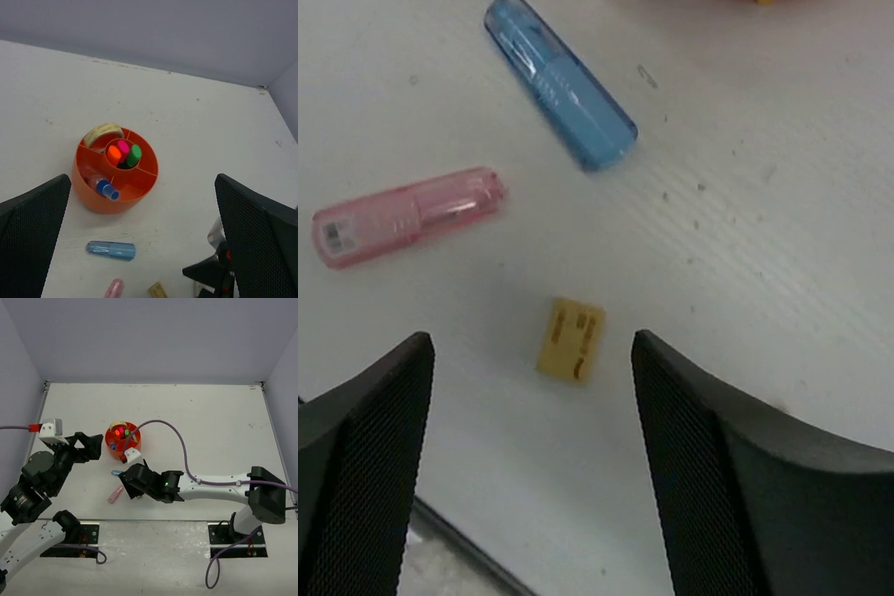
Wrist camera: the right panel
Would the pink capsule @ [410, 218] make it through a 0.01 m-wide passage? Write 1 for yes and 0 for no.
0
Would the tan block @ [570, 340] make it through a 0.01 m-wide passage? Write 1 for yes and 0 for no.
0
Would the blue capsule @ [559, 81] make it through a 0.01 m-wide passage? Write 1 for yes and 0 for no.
0
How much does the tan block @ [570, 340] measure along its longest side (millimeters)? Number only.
33
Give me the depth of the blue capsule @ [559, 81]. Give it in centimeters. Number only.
22.9
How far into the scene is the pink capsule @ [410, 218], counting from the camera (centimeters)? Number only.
23.8
